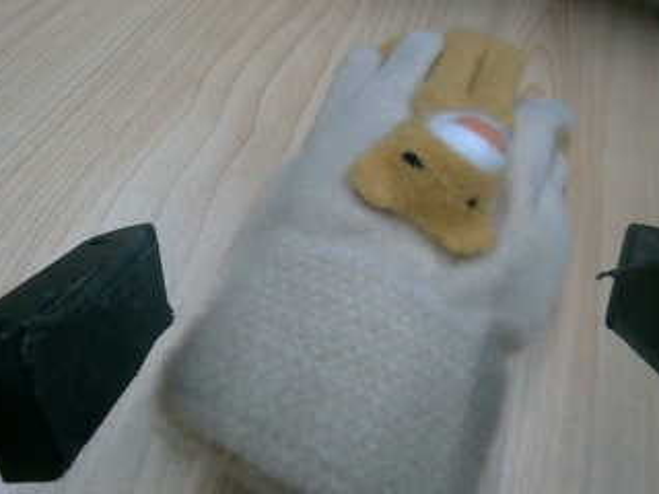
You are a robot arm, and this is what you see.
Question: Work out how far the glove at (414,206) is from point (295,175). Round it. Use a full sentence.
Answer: A string stretched from the glove at (414,206) to point (295,175) would measure 0.03 meters.

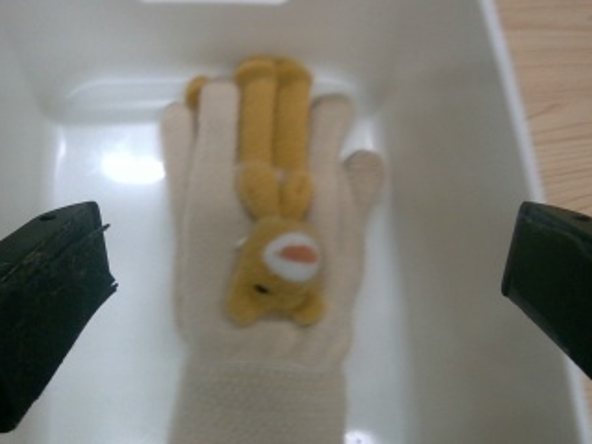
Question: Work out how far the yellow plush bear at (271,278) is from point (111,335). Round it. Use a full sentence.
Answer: A string stretched from the yellow plush bear at (271,278) to point (111,335) would measure 0.09 meters.

